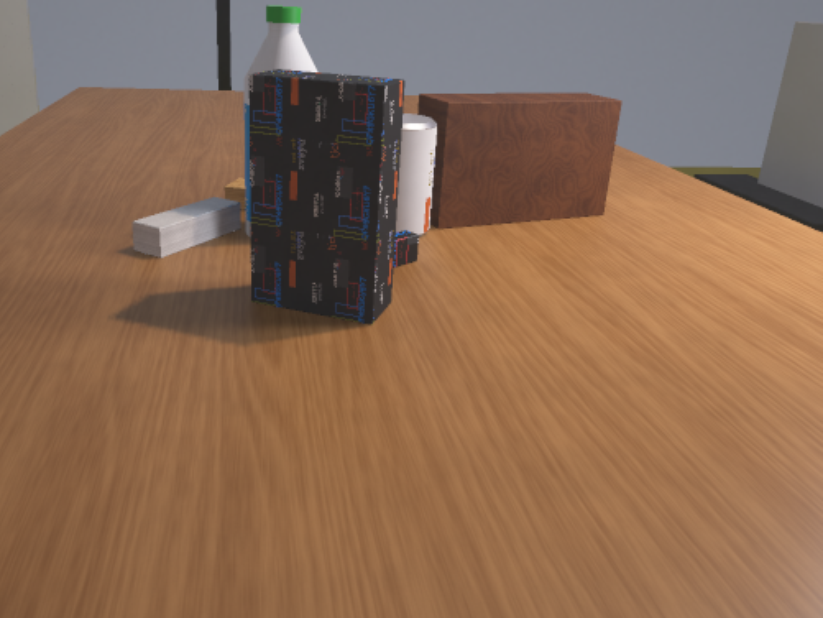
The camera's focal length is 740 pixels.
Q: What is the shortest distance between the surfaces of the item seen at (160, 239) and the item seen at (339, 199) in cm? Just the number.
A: 11
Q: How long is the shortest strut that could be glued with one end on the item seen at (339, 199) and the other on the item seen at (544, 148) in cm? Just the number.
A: 20
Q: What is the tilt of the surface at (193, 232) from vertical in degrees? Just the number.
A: 0
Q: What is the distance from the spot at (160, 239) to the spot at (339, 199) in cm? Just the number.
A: 20
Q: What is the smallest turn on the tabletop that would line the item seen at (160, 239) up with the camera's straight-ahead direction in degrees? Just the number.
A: 26
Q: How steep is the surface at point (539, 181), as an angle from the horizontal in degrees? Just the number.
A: 90
